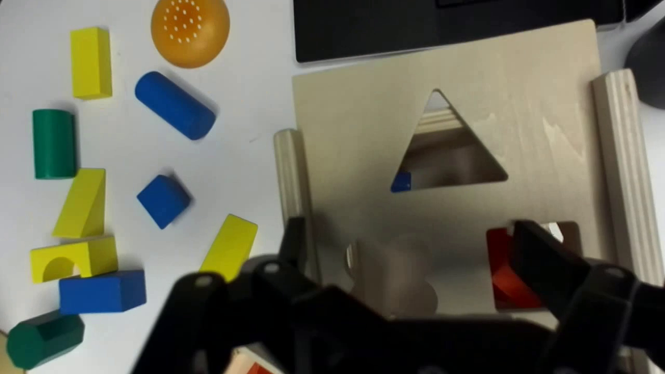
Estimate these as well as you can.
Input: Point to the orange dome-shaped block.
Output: (190, 32)
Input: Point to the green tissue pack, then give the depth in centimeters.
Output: The camera can't see the green tissue pack from here.
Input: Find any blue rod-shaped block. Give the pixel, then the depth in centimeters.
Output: (175, 105), 30.4 centimetres
